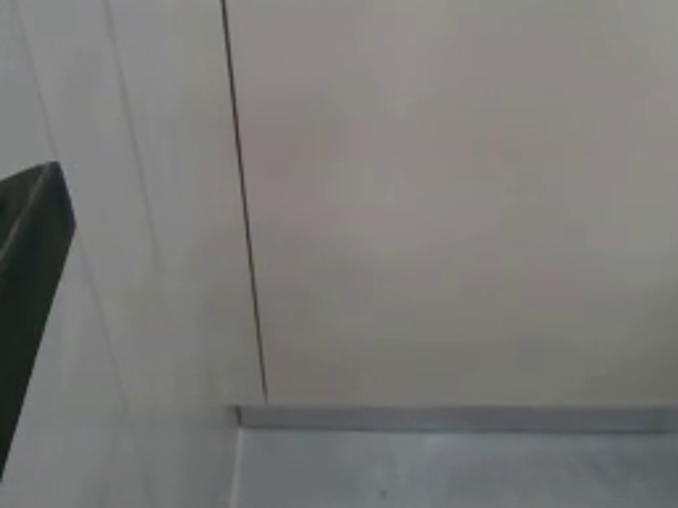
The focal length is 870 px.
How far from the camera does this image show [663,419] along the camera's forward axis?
849 millimetres

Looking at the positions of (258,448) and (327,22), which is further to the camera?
(258,448)

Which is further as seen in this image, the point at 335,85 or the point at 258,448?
the point at 258,448

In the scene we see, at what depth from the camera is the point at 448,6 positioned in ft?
1.753

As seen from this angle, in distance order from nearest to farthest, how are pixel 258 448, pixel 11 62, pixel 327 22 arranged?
pixel 11 62, pixel 327 22, pixel 258 448

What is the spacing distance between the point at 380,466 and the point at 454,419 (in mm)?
85

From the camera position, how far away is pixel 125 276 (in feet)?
1.430

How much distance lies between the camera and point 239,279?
2.256 feet

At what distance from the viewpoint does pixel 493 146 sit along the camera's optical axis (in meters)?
0.609

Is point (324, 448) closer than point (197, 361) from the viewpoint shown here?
No

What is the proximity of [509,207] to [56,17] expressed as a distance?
397 millimetres

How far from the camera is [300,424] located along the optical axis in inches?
33.05

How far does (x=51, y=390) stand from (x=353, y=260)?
36.8 centimetres

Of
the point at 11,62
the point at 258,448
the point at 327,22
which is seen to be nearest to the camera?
the point at 11,62

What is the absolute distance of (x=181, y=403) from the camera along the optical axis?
22.69 inches

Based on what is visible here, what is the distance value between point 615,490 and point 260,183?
0.465 metres

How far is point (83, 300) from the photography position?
1.218ft

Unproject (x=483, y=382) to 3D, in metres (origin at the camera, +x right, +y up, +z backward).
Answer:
(0.128, -0.114, -0.777)

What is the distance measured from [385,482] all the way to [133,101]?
493mm

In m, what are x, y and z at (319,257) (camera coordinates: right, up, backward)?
(-0.017, -0.002, -0.675)

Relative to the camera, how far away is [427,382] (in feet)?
2.542

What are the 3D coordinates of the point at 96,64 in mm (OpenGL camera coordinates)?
(-111, 87, -387)

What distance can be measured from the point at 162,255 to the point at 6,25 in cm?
24.6
